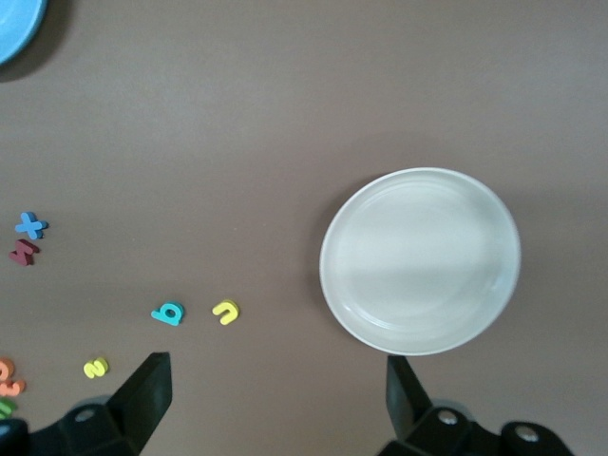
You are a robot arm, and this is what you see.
is the plate at pixel (419,268) over 4.8 inches wide
=> yes
